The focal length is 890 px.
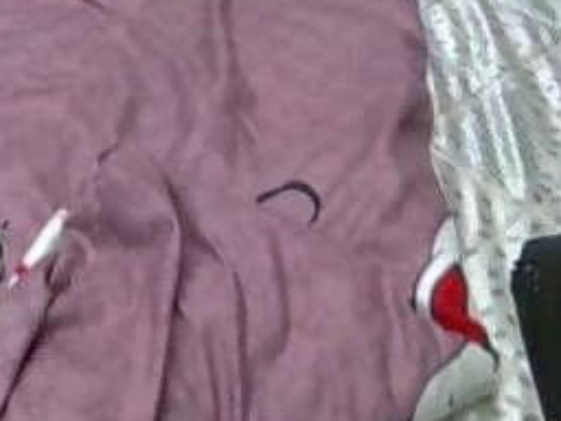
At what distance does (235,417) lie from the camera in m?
0.39

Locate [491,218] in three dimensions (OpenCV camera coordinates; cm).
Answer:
(12.6, 0.5, 55.8)

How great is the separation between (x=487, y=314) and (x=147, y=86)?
26.1cm

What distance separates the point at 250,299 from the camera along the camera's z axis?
1.394ft

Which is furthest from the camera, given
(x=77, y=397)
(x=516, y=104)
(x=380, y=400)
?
(x=516, y=104)

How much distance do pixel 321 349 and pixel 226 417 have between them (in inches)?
2.22

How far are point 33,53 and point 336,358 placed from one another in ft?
1.11

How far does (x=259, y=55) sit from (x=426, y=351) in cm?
27.4

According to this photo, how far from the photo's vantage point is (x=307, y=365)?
416 millimetres

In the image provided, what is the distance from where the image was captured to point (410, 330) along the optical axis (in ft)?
1.41

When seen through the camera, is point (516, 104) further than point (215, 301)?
Yes

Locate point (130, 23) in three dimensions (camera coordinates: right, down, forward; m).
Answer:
(-0.112, -0.138, 0.654)

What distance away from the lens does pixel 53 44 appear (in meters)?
0.63

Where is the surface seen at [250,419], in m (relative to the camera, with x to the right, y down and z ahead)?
(-0.014, 0.093, 0.398)

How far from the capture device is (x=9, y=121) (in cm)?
56.5

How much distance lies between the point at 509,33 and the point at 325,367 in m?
0.38

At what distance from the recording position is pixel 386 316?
1.421 feet

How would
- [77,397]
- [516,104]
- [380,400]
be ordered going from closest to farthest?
[77,397]
[380,400]
[516,104]

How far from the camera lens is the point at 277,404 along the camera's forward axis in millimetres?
405

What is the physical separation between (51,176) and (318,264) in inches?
7.13

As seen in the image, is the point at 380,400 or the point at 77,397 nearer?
the point at 77,397

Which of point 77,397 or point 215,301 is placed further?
point 215,301

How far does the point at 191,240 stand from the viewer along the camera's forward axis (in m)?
0.44
